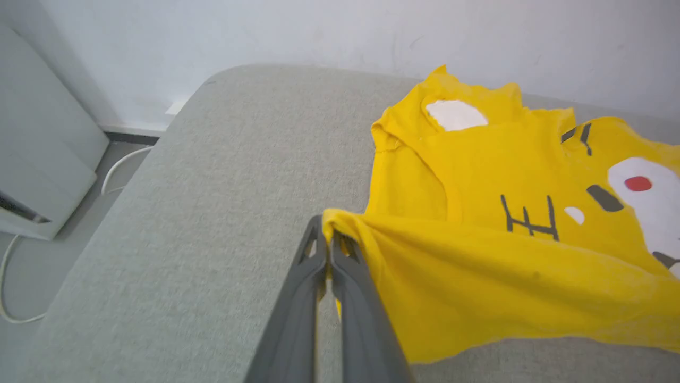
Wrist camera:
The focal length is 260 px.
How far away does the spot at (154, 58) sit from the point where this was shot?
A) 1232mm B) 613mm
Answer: B)
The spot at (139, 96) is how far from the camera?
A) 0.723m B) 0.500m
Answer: A)
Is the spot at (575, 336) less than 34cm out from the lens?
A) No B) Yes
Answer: B)
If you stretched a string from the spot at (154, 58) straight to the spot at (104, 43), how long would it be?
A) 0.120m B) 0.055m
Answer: A)
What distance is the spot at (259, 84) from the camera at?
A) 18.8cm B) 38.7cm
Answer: B)
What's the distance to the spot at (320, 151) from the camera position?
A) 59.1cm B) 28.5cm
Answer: B)
